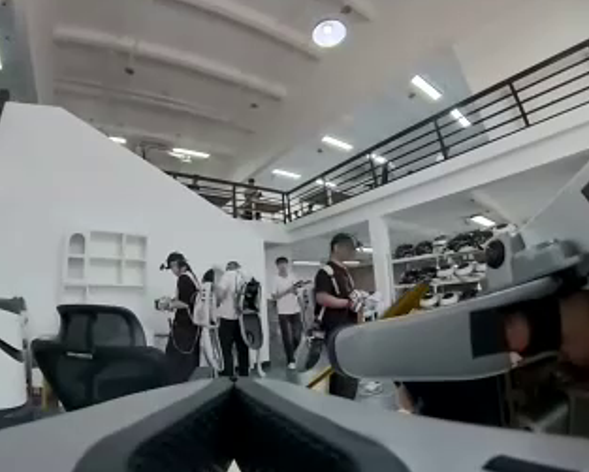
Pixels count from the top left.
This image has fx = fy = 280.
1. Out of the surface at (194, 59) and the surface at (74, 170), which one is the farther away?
The surface at (194, 59).
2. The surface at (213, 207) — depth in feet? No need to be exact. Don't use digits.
Thirteen feet.
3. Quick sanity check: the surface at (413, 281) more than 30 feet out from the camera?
Nope.
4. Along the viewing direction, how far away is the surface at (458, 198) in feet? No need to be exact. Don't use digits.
Fourteen feet.
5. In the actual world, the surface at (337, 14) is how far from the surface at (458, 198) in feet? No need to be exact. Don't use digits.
Thirteen feet.
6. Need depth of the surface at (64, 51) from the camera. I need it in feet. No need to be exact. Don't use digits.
Thirteen feet.
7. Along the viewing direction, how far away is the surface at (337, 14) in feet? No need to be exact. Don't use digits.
Sixteen feet.
